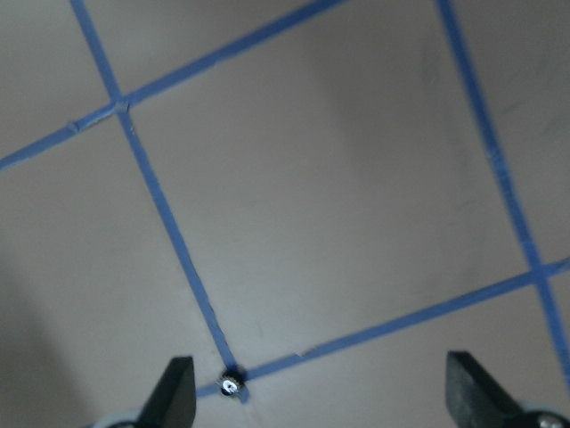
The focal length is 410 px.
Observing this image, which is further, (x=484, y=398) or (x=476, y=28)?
(x=476, y=28)

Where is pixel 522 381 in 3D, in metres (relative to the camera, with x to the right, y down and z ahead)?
(0.198, 0.145, 0.349)

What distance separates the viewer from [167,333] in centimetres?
37.1

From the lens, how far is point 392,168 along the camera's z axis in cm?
33.5

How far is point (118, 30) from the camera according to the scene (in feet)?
1.115

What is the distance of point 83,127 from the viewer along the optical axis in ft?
1.160

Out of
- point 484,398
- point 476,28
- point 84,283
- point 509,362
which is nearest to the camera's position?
point 484,398

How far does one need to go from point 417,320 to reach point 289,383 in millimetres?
126

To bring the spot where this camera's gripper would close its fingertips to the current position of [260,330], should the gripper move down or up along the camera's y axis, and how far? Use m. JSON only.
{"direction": "down", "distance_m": 0.045}

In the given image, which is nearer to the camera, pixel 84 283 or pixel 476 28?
pixel 476 28

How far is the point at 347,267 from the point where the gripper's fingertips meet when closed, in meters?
0.194

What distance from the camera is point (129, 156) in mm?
353

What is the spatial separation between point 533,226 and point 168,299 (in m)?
0.314

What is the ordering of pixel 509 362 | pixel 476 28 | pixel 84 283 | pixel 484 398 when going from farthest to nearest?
pixel 84 283
pixel 509 362
pixel 476 28
pixel 484 398

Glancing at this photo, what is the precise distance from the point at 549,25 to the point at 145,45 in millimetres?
318

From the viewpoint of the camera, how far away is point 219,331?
365mm

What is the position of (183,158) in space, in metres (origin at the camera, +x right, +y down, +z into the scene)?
(-0.091, -0.045, 0.349)

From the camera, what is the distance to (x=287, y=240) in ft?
1.150

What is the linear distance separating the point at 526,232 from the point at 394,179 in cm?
11.4

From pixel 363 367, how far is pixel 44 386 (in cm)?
30.1

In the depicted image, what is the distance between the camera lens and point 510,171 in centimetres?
32.7

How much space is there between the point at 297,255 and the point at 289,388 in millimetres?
122

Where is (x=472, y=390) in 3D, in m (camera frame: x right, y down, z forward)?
(0.055, 0.054, 0.124)

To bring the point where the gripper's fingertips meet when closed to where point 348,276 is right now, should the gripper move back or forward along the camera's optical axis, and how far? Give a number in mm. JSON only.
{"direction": "forward", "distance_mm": 191}

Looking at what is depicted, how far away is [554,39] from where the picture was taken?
31.1 cm

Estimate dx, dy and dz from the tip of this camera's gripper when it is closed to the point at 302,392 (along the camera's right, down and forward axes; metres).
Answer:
(0.000, 0.102, 0.207)

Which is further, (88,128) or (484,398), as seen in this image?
(88,128)
